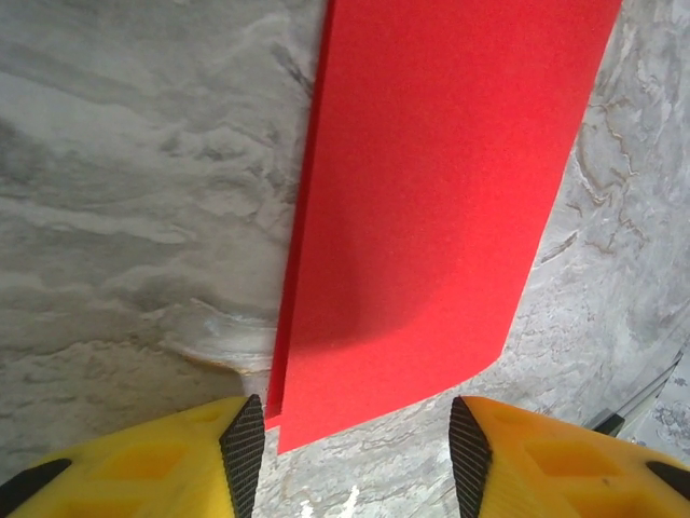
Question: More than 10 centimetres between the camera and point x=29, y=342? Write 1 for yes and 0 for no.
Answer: 0

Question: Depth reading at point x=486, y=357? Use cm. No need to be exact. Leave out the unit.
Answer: 16

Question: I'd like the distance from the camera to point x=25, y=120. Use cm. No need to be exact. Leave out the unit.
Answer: 5

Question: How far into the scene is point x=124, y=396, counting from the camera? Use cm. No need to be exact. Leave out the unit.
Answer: 8

